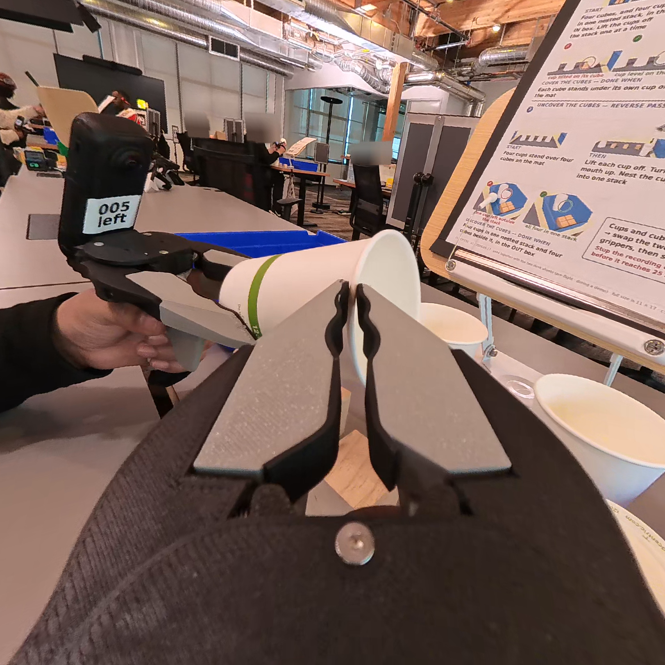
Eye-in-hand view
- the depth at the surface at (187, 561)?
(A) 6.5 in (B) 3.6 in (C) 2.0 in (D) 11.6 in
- C
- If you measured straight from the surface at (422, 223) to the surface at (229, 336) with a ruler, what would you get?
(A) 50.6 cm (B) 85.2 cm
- B
